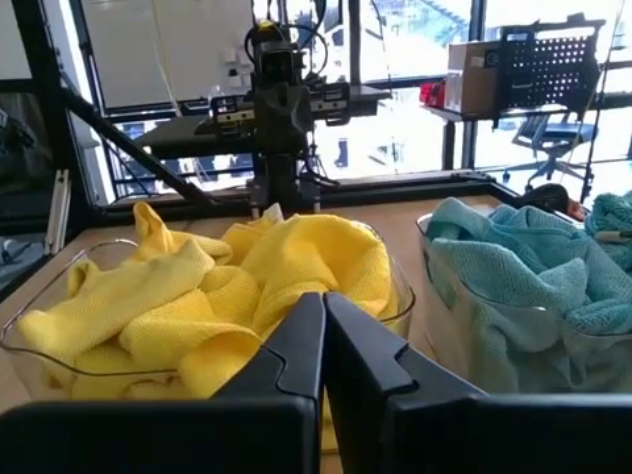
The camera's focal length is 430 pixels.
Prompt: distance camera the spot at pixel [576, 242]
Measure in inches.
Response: 13 in from the camera.

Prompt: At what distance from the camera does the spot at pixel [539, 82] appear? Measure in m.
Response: 1.82 m, roughly.

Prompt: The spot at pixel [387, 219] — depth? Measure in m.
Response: Its depth is about 0.70 m.

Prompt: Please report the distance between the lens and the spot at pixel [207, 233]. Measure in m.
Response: About 0.68 m.

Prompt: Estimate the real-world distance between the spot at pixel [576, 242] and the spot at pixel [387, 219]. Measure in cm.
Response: I get 39 cm.

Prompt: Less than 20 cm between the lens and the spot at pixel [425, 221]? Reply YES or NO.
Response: NO.

